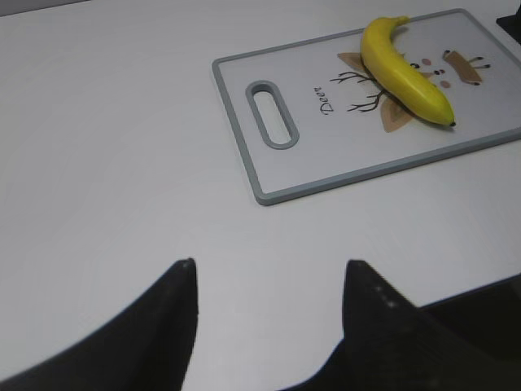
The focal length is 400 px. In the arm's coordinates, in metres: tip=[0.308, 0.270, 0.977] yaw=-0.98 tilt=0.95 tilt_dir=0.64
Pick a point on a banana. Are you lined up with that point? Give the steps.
Banana: pixel (391, 71)
Where the gripper would land if lowered vertically: (283, 383)
Gap right in the image: about 0.126 m
Gap up in the image: about 0.308 m
Image right, in the arm's axes = (cos(yaw), sin(yaw)) = (cos(-0.98), sin(-0.98)) = (0.557, -0.830)
Image up, in the arm's axes = (-sin(yaw), cos(yaw)) = (0.830, 0.557)
Move = gap right * image right + gap up * image up = 0.126 * (0.557, -0.830) + 0.308 * (0.830, 0.557) = (0.326, 0.067) m
New position = tip + move = (0.308, 0.270) + (0.326, 0.067) = (0.634, 0.337) m
Length of the move = sqrt(0.326^2 + 0.067^2) = 0.333 m
Lined up (within 0.02 m)? 0.333 >= 0.02, so no
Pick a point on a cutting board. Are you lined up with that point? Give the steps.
Cutting board: pixel (350, 134)
Where the gripper would land if lowered vertically: (283, 383)
Gap right in the image: about 0.077 m
Gap up in the image: about 0.242 m
Image right, in the arm's axes = (cos(yaw), sin(yaw)) = (cos(-0.98), sin(-0.98)) = (0.557, -0.830)
Image up, in the arm's axes = (-sin(yaw), cos(yaw)) = (0.830, 0.557)
Move = gap right * image right + gap up * image up = 0.077 * (0.557, -0.830) + 0.242 * (0.830, 0.557) = (0.244, 0.071) m
New position = tip + move = (0.308, 0.270) + (0.244, 0.071) = (0.552, 0.341) m
Length of the move = sqrt(0.244^2 + 0.071^2) = 0.254 m
Lined up (within 0.02 m)? 0.254 >= 0.02, so no
